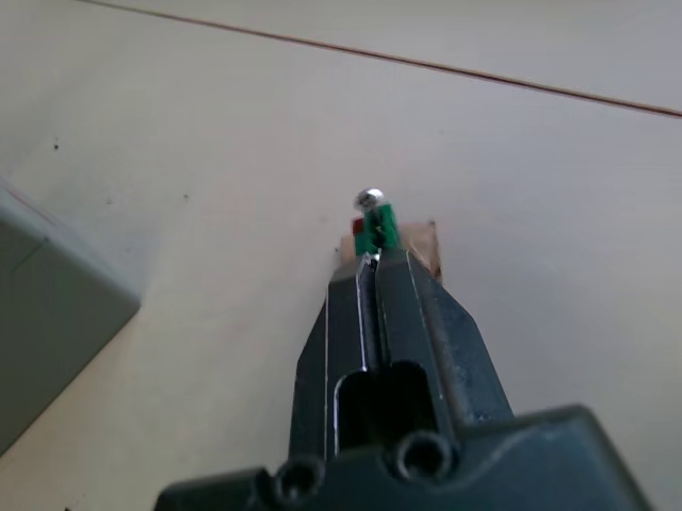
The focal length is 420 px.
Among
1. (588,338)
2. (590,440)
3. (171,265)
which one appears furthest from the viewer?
(171,265)

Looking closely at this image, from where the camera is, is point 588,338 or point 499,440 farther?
point 588,338

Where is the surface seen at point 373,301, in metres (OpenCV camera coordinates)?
(0.006, 0.009, 0.077)

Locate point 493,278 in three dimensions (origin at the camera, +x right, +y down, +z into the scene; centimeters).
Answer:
(3.6, 0.6, 9.8)

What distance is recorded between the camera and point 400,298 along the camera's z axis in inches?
2.83

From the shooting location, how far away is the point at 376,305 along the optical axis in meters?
0.075

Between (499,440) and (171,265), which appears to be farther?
(171,265)

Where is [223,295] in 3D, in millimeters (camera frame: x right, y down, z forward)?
(-34, 13, 121)

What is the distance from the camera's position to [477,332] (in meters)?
0.069

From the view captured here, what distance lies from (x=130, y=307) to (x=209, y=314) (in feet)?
0.082

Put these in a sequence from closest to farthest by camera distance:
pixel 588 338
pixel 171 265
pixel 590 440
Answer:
pixel 590 440 < pixel 588 338 < pixel 171 265

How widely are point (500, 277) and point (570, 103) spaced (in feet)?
0.227

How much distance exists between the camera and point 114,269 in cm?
12.5

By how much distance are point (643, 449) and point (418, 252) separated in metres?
0.060

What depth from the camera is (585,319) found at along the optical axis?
90mm

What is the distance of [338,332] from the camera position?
0.231ft

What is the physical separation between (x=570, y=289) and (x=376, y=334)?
5.3 centimetres

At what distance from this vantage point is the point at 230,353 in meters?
0.110

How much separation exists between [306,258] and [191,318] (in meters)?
0.038

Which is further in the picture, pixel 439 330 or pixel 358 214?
pixel 358 214

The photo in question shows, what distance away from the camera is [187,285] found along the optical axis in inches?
4.97

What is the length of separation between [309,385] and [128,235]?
4.24 inches

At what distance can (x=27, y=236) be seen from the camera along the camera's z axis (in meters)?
0.091
